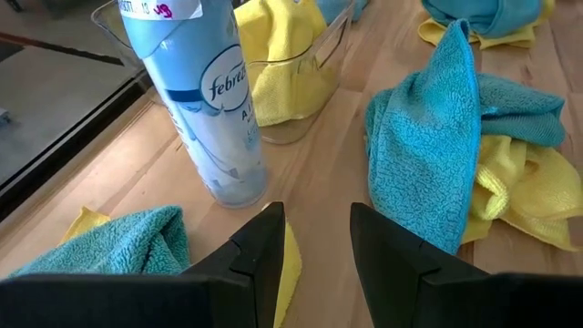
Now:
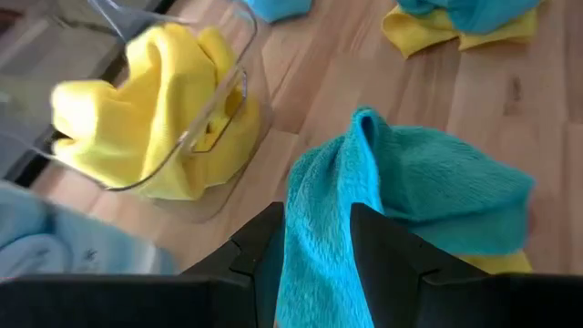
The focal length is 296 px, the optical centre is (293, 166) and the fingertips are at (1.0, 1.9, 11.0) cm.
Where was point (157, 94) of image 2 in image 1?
[270, 30]
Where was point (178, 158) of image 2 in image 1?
[290, 67]
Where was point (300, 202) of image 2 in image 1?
[394, 104]
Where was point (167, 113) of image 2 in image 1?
[286, 38]
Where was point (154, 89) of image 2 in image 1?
[268, 28]
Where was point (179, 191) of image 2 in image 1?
[283, 104]
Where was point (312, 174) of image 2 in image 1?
[400, 90]
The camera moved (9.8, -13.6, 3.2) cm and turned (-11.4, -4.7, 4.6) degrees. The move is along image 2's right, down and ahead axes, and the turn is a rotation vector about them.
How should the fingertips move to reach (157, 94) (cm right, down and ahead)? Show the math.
Same point in image 1: (270, 30)
Lens distortion: small
With the camera's turn undone = (270, 30) rotated by (11.4, 4.7, -4.6) degrees = (278, -47)
Shift in y = -47 - 94 = -141 px
Pixels from centre = -47 - 166 = -213 px
Depth = (focal length * move down - pixels from centre * move ahead) / shift = (296 * (-13.6) - (-213) * 3.2) / (-141) = (-4025.6 - (-681.6)) / (-141) = -3344 / (-141) = 23.7 cm
Right of the camera = (x - centre x) * depth / focal length = (157 - 293) * 23.7 / 296 = -10.9 cm
Down from the camera = (y - centre y) * depth / focal length = (94 - 166) * 23.7 / 296 = -5.8 cm
From the fingertips = (right, down, depth) - fingertips = (-10.9, -5.8, 23.7) - (1.0, 1.9, 11.0) = (-11.9, -7.7, 12.7) cm
Is that point where the fingertips would close? no
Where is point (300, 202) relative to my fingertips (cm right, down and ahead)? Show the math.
Same point in image 1: (394, 104)
Lens distortion: small
With the camera's turn undone = (394, 104) rotated by (11.4, 4.7, -4.6) degrees = (422, 26)
Shift in y = 26 - 202 = -176 px
Pixels from centre = 26 - 166 = -140 px
Depth = (focal length * move down - pixels from centre * move ahead) / shift = (296 * (-13.6) - (-140) * 3.2) / (-176) = (-4025.6 - (-448)) / (-176) = -3577.6 / (-176) = 20.3 cm
Right of the camera = (x - centre x) * depth / focal length = (300 - 293) * 20.3 / 296 = 0.5 cm
Down from the camera = (y - centre y) * depth / focal length = (202 - 166) * 20.3 / 296 = 2.5 cm
From the fingertips = (right, down, depth) - fingertips = (0.5, 2.5, 20.3) - (1.0, 1.9, 11.0) = (-0.5, 0.6, 9.3) cm
Is that point where the fingertips would close? no
